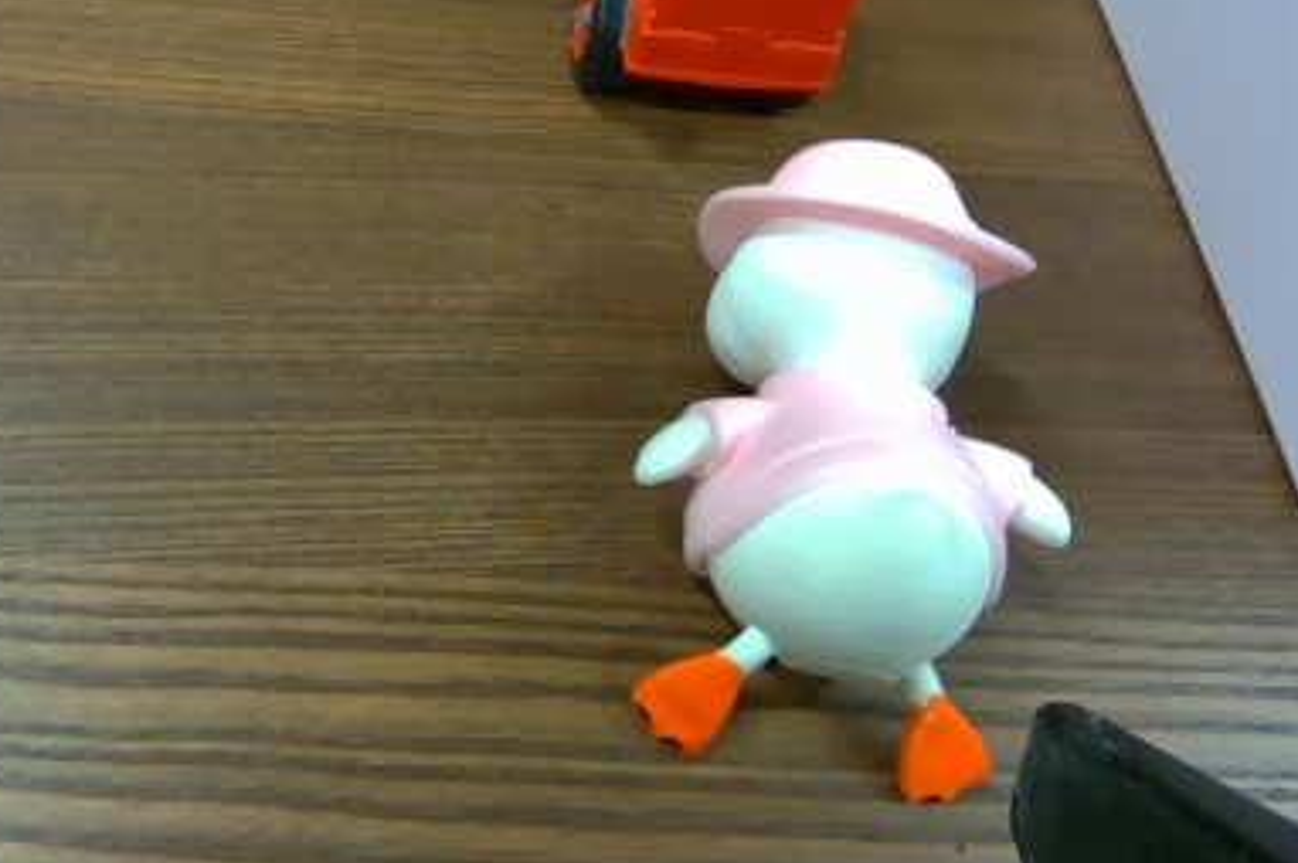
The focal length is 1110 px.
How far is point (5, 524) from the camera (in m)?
0.20
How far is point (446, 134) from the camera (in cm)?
27.6
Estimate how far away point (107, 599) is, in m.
0.20
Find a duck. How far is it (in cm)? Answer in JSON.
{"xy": [851, 514], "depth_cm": 18.0}
